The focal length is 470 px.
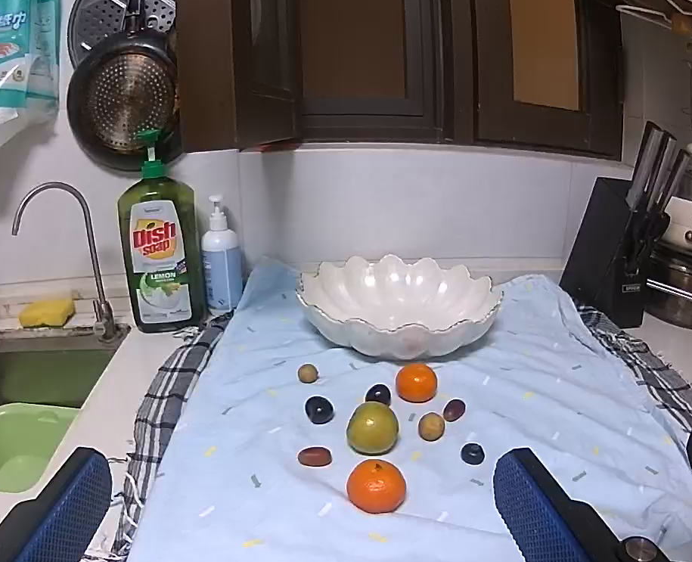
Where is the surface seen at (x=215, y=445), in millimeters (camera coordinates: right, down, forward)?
(-123, 155, 408)

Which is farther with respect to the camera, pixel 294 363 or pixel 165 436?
pixel 294 363

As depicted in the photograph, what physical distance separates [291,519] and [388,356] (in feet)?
0.885

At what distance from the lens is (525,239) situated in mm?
818

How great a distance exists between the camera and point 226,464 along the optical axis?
38.2 centimetres

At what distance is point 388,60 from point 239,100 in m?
0.507

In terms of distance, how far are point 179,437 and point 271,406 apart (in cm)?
10.5

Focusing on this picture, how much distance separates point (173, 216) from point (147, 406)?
10.62 inches

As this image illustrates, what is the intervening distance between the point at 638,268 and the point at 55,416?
0.993 metres

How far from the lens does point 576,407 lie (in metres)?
0.466

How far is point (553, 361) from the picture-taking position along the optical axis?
568mm

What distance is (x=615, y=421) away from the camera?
438 mm

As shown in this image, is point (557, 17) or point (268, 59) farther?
point (557, 17)

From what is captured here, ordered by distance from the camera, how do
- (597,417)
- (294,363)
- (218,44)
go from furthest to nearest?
(294,363) > (597,417) > (218,44)

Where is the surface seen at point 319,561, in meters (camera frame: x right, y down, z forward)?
(-0.015, 0.197, 0.285)

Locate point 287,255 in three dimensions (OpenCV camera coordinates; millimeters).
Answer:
(-96, -43, 766)

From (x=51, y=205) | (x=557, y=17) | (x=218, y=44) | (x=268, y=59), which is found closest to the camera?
(x=218, y=44)

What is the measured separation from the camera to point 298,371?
1.793 feet

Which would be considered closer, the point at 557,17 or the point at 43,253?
the point at 43,253

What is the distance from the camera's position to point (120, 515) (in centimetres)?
31.5

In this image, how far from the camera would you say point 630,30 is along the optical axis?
0.738 m

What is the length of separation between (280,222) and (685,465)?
662mm

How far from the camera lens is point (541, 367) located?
1.821 feet
